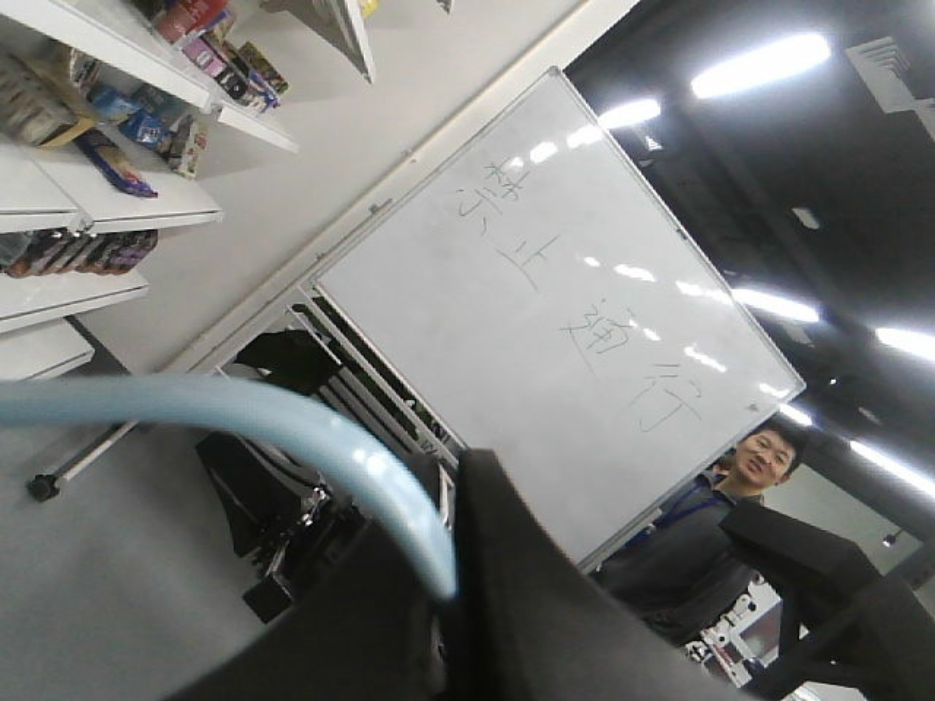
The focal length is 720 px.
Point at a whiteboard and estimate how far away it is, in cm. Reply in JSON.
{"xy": [533, 291], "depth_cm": 198.2}
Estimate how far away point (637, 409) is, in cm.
207.3
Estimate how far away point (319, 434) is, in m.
0.081
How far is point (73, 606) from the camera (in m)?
1.622
